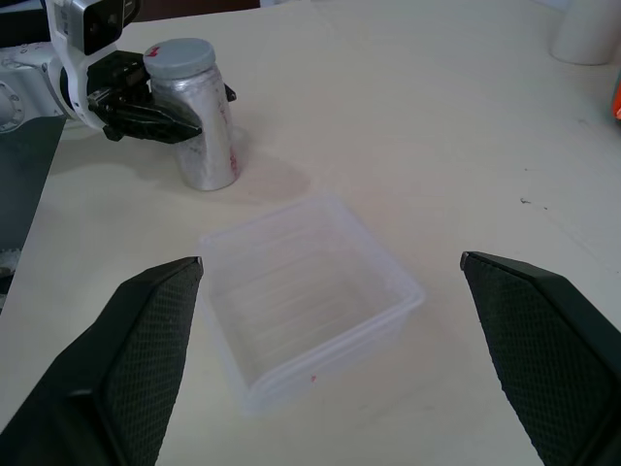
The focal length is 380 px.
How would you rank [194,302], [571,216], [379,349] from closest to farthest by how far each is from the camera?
[194,302] → [379,349] → [571,216]

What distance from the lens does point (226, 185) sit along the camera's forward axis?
0.338 m

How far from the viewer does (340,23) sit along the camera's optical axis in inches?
25.23

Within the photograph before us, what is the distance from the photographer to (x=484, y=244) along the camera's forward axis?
280mm

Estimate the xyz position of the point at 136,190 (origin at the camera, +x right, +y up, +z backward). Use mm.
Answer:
(-149, 35, -339)

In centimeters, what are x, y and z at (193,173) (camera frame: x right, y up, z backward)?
(-9.3, 4.8, -32.2)

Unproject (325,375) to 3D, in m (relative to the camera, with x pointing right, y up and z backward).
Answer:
(0.012, -0.080, -0.212)

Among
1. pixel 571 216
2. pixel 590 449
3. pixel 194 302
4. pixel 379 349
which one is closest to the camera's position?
pixel 590 449

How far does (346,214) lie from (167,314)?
0.787ft

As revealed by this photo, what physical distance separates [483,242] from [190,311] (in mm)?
248

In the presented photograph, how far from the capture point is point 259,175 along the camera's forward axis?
35.0 centimetres

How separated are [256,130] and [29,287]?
0.245m

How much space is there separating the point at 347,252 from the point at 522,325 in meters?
0.201

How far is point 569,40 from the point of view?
1.633 ft

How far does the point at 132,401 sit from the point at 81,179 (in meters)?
0.347

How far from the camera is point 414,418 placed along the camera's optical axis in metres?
0.194

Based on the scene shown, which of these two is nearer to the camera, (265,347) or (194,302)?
(194,302)

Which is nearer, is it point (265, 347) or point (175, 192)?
point (265, 347)

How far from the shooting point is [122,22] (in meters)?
0.301

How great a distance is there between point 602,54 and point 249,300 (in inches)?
21.82

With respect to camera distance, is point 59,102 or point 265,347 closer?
point 265,347

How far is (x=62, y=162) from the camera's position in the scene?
369 millimetres

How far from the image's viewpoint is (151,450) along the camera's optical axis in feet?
0.222
